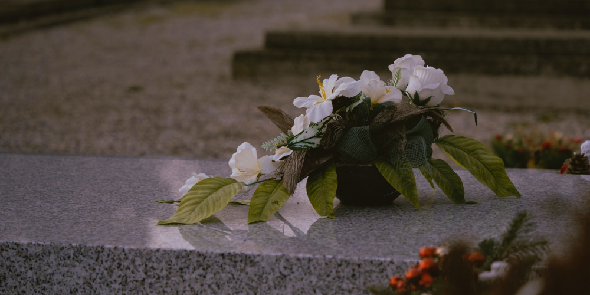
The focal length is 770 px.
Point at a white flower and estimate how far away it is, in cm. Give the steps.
Location: (327, 96)
Opposite edges: (305, 111), (360, 81)
Size in the image = sqrt((360 - 305)^2 + (111 - 81)^2) = 63 px
Actual size ≈ 9.8 cm
Depth = focal length * actual size / size in the image = 770 * 9.8 / 63 = 119.8 cm
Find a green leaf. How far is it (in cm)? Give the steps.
Location: (204, 200)
Opposite edges: (158, 224), (236, 181)
Size in the image = sqrt((236 - 158)^2 + (224 - 181)^2) = 89 px
Actual size ≈ 14.4 cm
Depth = focal length * actual size / size in the image = 770 * 14.4 / 89 = 124.6 cm
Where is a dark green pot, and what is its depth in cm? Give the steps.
Location: (364, 186)
Opposite edges: (338, 179), (399, 196)
Size in the image = sqrt((399 - 338)^2 + (196 - 179)^2) = 63 px
Actual size ≈ 10.5 cm
Depth = focal length * actual size / size in the image = 770 * 10.5 / 63 = 128.3 cm
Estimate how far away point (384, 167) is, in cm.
124.0
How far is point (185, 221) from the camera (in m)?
1.216
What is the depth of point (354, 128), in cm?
123.7
